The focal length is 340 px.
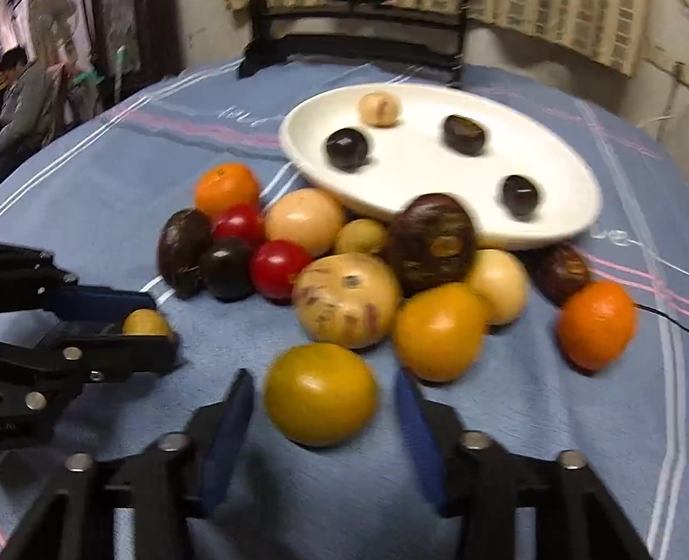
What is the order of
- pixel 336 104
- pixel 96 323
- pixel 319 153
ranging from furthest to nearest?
pixel 336 104 > pixel 319 153 > pixel 96 323

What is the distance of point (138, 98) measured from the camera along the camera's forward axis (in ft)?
1.254

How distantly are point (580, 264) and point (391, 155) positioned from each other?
0.167 m

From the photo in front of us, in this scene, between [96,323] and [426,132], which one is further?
[426,132]

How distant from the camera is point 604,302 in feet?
0.407

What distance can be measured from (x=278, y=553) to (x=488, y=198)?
0.244 m

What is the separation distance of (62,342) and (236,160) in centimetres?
21.3

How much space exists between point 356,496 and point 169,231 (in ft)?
0.483

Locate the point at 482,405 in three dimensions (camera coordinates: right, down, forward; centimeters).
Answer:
(6.0, 5.3, 13.0)

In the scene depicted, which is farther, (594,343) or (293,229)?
(293,229)

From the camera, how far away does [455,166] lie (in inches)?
10.13

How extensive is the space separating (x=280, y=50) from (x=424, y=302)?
56.1 centimetres

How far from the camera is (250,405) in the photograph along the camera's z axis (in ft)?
0.367

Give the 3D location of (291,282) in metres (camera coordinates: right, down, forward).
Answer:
(-0.025, 0.001, 0.157)

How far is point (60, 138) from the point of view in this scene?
0.322 m

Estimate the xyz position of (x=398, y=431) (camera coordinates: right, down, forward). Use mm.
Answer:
(22, 60, 124)

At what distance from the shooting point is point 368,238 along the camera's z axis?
0.573 feet

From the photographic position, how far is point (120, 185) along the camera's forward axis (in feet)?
0.812

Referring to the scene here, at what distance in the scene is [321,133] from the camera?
0.910 feet

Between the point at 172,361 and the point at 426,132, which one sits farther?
the point at 426,132

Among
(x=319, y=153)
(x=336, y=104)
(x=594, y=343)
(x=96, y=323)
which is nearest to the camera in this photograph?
(x=594, y=343)

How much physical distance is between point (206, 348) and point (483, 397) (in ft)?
0.419

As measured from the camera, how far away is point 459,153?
0.272 metres
